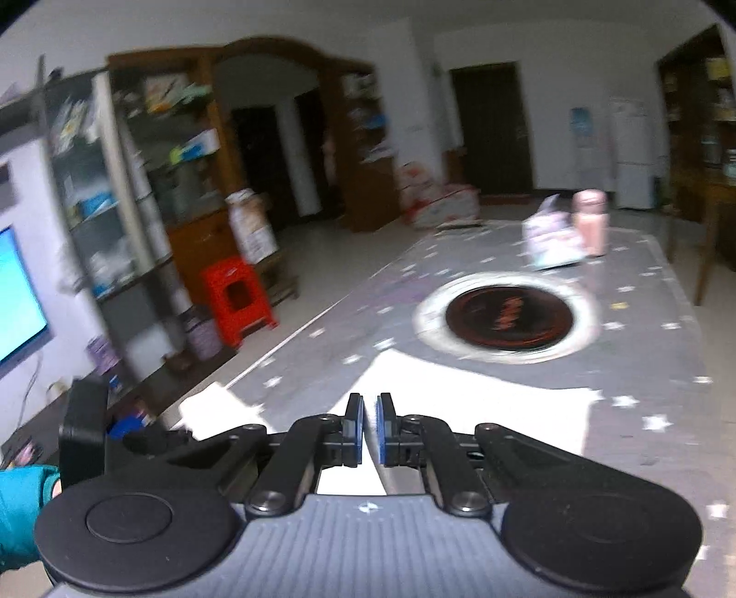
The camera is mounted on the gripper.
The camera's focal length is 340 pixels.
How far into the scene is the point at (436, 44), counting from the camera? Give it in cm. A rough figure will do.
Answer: I'd estimate 360 centimetres.
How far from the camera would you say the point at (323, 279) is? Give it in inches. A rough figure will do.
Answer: The depth is 111 inches.
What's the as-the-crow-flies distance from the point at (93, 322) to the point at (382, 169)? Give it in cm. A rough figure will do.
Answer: My estimate is 349 centimetres.
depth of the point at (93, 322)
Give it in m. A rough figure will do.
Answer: That's 1.43 metres.
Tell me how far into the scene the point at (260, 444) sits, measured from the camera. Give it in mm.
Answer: The point at (260, 444) sits about 82 millimetres away.
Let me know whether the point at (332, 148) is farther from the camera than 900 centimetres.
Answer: nope
